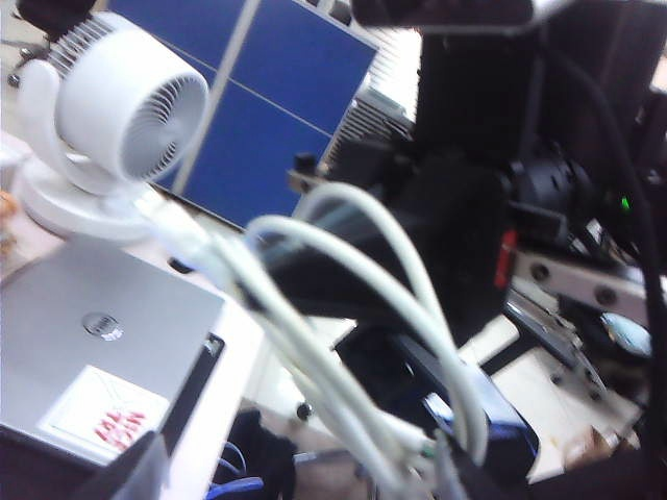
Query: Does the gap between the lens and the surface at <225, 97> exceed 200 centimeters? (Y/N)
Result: Y
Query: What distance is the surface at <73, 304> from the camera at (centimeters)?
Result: 57.2 centimeters
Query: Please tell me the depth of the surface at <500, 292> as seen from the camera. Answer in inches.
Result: 6.1 inches
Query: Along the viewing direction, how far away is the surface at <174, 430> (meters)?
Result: 0.510 meters
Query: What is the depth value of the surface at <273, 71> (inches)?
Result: 95.3 inches
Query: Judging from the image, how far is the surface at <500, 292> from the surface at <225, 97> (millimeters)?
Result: 2564 millimeters
